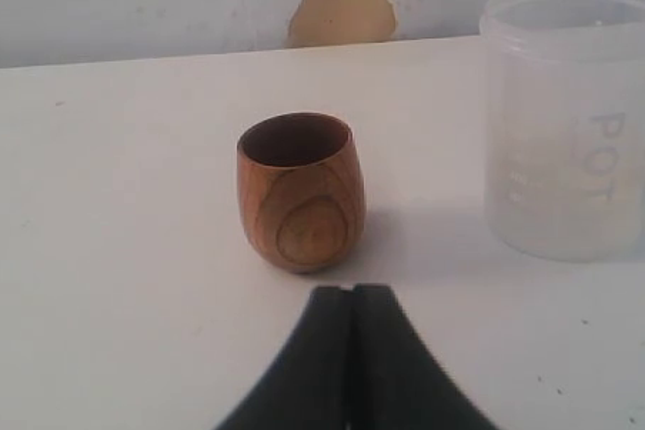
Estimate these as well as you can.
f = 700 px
Input: Could you estimate how far the frosted cup near x=574, y=46 is from the camera?
Output: 34.8 centimetres
Input: The wooden cup near x=298, y=167 is how far from the camera?
Output: 36.9 centimetres
Input: the wooden cup near x=298, y=167 how wide
Output: 6.9 centimetres
